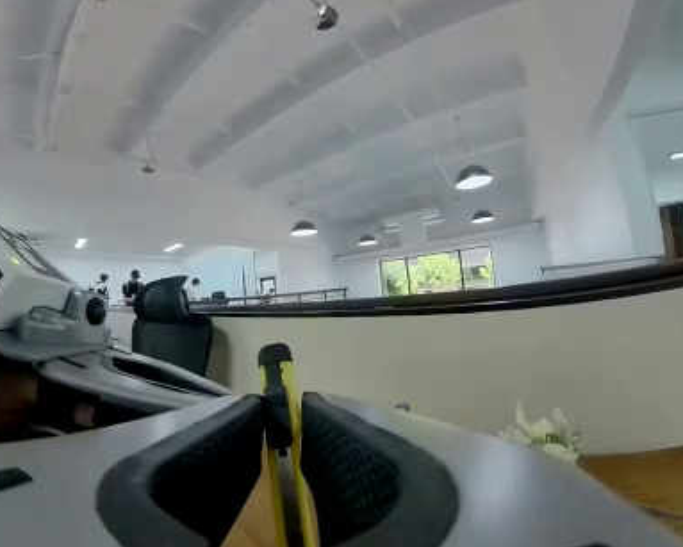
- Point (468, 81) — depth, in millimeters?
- 3193 millimeters.
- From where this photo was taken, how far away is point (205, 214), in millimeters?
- 4491 millimeters or so.
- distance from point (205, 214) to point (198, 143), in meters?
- Approximately 1.326 meters.
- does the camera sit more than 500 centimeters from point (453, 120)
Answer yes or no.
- no
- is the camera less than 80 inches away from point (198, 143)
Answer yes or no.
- no
